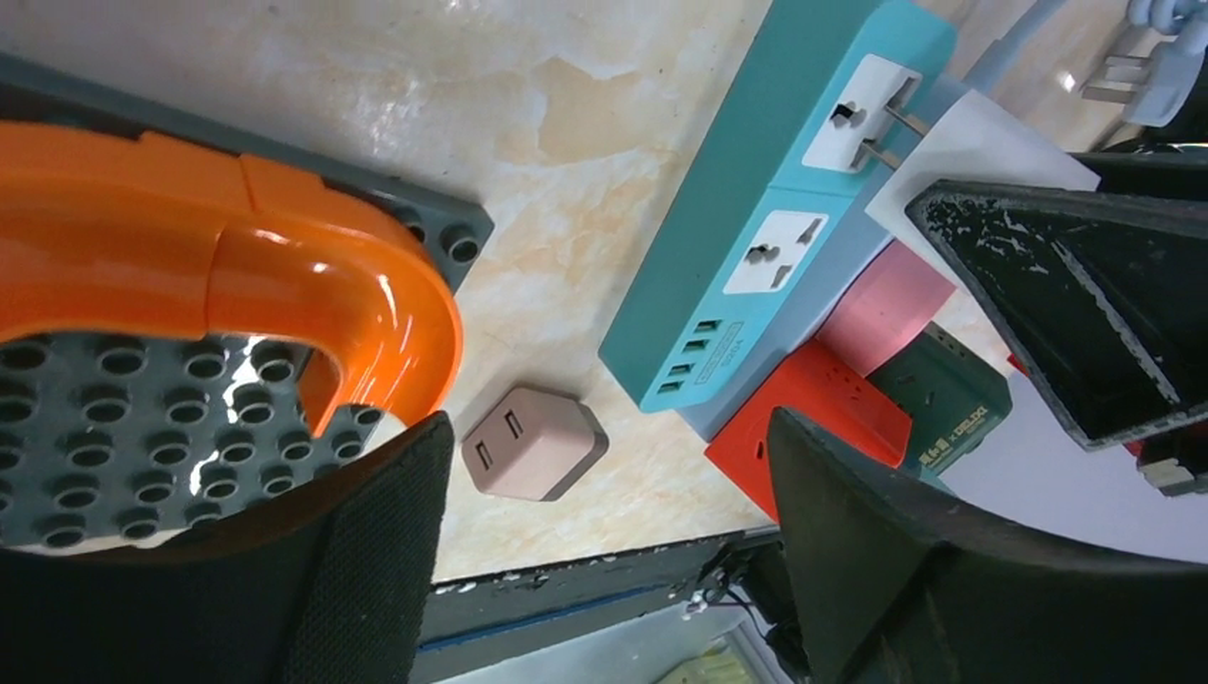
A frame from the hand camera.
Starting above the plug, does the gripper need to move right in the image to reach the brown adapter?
No
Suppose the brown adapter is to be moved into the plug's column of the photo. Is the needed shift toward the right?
Yes
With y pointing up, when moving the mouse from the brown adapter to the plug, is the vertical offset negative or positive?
Positive
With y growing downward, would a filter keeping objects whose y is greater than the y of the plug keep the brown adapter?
Yes
